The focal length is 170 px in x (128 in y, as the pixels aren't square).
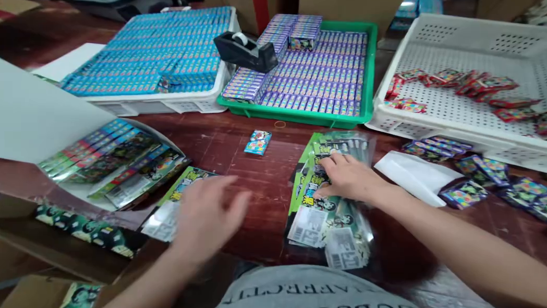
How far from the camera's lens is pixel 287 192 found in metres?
0.374

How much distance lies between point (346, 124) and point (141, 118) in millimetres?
582

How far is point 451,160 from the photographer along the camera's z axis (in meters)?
0.369

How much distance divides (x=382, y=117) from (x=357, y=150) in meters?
0.117

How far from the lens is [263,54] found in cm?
37.7

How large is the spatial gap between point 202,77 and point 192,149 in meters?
0.260

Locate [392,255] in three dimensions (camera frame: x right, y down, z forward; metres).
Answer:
(0.221, 0.249, 0.301)

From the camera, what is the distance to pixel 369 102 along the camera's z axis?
375 millimetres

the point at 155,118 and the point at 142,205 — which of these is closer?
the point at 142,205

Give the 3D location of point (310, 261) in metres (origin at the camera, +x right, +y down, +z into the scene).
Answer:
(0.070, 0.269, 0.318)

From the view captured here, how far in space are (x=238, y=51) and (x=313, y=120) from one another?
28.4 cm

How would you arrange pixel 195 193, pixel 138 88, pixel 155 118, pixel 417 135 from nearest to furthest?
pixel 195 193 → pixel 417 135 → pixel 138 88 → pixel 155 118

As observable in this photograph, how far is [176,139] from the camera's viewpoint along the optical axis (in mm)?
471

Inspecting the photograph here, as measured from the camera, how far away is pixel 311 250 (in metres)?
0.322

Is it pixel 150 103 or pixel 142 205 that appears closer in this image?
pixel 142 205

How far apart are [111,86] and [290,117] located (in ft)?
1.528

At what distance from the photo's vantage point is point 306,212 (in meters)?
0.347

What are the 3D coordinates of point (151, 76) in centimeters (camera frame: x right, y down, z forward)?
(-32.2, -27.5, 45.2)

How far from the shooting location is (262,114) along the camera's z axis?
433 mm

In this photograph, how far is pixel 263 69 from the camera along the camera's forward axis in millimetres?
411

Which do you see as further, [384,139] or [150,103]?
[150,103]

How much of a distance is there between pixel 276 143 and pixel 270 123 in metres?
0.084

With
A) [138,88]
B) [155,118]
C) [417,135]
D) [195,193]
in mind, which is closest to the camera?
[195,193]
